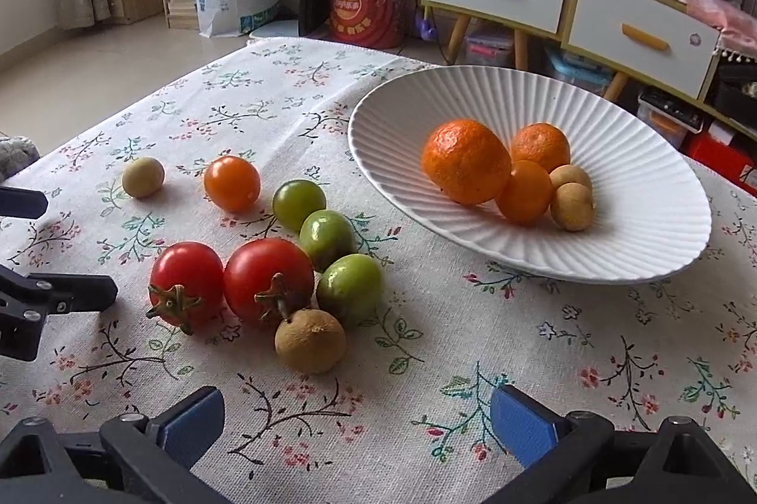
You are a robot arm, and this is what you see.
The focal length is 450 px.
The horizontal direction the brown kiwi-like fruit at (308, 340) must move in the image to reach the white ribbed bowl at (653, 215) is right.
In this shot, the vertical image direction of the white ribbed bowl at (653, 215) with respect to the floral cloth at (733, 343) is up.
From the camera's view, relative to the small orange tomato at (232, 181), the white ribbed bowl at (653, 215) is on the right.
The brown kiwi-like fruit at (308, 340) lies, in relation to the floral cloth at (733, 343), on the left side of it in the image.
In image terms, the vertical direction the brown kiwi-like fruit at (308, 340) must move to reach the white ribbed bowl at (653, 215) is up.
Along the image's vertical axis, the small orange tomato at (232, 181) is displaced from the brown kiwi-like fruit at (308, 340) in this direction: up.
